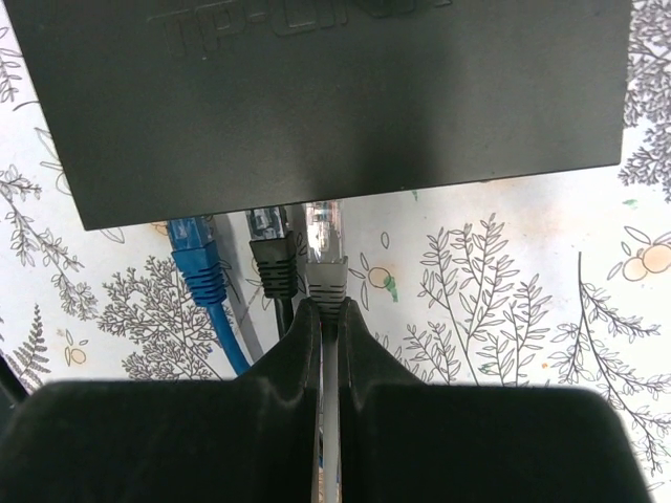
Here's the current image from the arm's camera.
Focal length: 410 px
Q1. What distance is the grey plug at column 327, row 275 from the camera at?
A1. I'd say 13.2 centimetres.

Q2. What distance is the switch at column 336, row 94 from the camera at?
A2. I'd say 10.7 centimetres.

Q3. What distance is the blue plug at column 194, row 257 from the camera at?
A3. I'd say 14.1 centimetres.

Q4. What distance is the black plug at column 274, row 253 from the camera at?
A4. I'd say 13.8 centimetres.

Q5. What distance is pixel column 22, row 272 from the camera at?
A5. I'd say 17.1 centimetres.

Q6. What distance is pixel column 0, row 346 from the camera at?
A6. I'd say 18.6 centimetres.

